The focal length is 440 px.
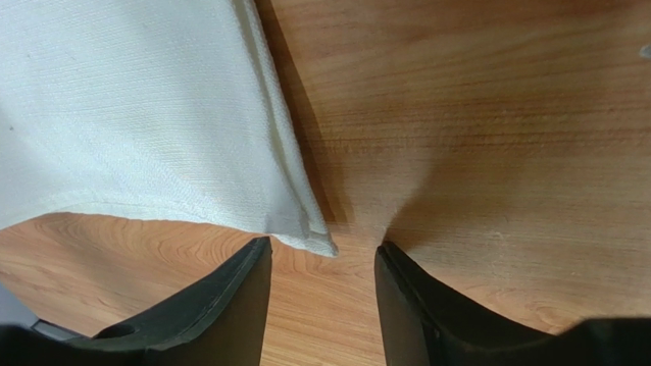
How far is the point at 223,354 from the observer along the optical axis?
0.08m

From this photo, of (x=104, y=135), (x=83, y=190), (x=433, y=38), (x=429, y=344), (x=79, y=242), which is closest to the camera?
(x=429, y=344)

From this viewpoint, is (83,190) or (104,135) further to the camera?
(83,190)

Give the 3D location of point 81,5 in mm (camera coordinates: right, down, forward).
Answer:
(-74, -54, 135)

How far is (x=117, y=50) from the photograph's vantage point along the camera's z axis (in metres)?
0.14

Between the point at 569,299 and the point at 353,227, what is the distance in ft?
0.23

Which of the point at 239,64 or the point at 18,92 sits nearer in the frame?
the point at 239,64

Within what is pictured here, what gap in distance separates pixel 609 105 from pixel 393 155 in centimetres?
5.2

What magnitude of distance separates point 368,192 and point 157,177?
87 mm

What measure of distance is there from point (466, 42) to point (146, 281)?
24.6 cm

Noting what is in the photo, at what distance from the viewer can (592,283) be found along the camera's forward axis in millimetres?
120

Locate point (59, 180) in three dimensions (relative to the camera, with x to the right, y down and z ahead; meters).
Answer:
(-0.131, -0.001, 0.216)

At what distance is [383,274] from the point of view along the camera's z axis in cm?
13.6

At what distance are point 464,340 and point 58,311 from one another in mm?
483

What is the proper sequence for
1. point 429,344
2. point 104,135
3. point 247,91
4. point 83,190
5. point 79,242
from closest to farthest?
1. point 429,344
2. point 247,91
3. point 104,135
4. point 83,190
5. point 79,242

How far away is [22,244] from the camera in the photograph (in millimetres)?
339

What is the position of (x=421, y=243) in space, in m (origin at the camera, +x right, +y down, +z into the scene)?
(0.031, 0.019, 0.140)

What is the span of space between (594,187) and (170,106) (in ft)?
0.40

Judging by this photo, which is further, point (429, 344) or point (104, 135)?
point (104, 135)

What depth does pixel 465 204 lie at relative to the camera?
0.401ft

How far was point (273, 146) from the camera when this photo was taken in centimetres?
12.6

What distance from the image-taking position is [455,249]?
135mm

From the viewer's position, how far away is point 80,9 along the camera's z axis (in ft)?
0.45
